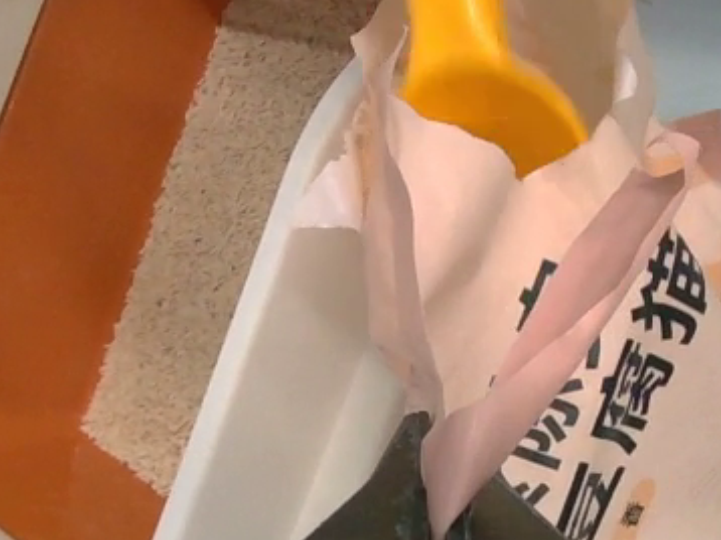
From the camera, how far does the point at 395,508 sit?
9.7 cm

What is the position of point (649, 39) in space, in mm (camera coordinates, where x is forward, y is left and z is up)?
(379, -142, 113)

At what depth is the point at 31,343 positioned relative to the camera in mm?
482

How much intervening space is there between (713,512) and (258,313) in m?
0.16

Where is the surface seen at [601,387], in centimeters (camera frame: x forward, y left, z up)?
(18.2, -5.7, -2.8)

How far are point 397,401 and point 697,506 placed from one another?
11.6 cm

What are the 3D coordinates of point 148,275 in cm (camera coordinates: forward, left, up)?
(50.9, 13.1, -0.4)

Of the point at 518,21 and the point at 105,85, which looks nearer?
the point at 518,21

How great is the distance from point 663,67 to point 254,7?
25.2 centimetres

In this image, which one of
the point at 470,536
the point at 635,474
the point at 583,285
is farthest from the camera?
the point at 635,474

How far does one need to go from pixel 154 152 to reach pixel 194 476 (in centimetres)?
28.6

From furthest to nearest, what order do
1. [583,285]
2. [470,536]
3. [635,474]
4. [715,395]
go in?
[715,395] → [635,474] → [583,285] → [470,536]

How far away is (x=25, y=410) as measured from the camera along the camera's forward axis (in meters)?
0.49

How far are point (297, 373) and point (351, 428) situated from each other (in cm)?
3.7

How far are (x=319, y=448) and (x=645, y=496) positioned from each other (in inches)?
5.58

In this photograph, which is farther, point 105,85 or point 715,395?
point 105,85

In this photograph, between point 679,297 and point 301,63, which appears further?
point 301,63

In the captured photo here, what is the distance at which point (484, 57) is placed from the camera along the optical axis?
191 millimetres

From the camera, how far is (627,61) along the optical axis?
186 millimetres

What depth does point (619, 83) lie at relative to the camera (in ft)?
0.61

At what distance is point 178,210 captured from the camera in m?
0.51

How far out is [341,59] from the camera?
0.46 m

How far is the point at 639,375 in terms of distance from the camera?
0.19m
